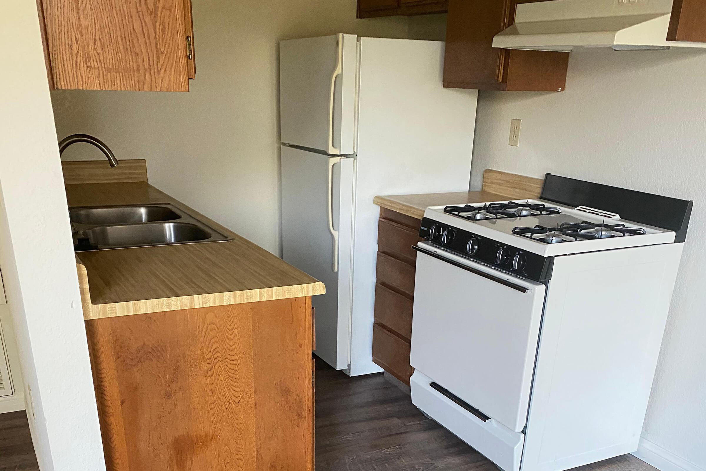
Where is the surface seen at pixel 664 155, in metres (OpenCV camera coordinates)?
(1.13, -0.29, 2.12)

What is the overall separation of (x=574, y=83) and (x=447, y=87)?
57 centimetres

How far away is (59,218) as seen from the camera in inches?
47.8

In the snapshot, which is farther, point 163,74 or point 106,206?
point 106,206

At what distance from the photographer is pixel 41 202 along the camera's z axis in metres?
1.19

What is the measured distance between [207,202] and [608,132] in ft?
6.95

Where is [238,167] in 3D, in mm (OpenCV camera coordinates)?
(-656, -390, 3355)

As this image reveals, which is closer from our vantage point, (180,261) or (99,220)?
(180,261)

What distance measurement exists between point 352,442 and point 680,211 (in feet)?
4.96

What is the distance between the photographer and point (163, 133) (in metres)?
3.14

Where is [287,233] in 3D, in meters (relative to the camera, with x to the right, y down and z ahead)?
(-0.38, -0.01, 3.35)

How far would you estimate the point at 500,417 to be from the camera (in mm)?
2070

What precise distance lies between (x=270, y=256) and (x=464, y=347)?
86 centimetres

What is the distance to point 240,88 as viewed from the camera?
3.26m

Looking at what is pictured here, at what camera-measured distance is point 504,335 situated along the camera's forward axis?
1995 mm

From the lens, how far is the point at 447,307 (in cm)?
226

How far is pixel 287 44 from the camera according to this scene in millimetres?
3076

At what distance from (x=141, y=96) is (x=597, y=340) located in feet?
8.02

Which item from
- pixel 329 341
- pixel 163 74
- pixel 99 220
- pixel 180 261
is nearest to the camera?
pixel 163 74

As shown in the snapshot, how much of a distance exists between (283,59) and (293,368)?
6.68ft

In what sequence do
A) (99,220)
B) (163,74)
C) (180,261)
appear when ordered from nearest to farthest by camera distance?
1. (163,74)
2. (180,261)
3. (99,220)

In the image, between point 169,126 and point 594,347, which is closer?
point 594,347

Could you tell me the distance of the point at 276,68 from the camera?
3.32 metres
